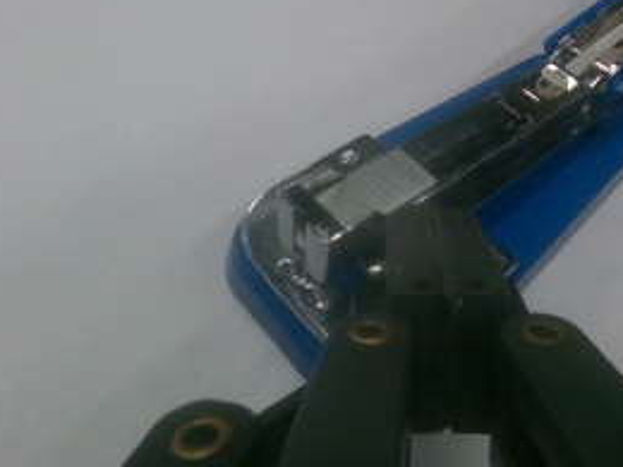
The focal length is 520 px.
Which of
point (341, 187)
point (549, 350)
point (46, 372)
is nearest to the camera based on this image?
point (549, 350)

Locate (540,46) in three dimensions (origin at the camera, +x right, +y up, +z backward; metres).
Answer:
(0.089, 0.073, -0.190)

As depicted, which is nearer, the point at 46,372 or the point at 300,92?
the point at 46,372

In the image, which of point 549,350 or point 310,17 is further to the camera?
point 310,17

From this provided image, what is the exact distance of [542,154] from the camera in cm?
12.6

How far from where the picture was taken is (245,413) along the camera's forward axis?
0.063m

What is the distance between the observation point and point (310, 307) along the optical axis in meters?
0.106

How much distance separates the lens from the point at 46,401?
116 mm

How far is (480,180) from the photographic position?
11.7 centimetres

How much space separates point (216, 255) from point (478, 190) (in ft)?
0.219

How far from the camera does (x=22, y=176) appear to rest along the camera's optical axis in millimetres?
151

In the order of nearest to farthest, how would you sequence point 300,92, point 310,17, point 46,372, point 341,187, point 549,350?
point 549,350 → point 341,187 → point 46,372 → point 300,92 → point 310,17

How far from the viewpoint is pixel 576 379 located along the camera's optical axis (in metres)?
0.057

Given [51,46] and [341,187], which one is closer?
[341,187]

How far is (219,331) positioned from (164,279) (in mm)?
20

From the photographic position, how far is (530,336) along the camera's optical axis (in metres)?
0.066

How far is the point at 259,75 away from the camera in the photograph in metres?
0.176

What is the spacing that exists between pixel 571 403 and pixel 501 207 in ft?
0.260

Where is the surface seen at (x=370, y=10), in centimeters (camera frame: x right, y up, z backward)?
(2.3, 8.7, -20.0)

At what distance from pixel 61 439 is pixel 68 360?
0.66 inches

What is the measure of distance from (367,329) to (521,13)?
7.30 inches

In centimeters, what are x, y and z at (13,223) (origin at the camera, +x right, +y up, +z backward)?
(-7.5, 0.3, -14.2)

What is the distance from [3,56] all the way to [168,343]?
0.395ft
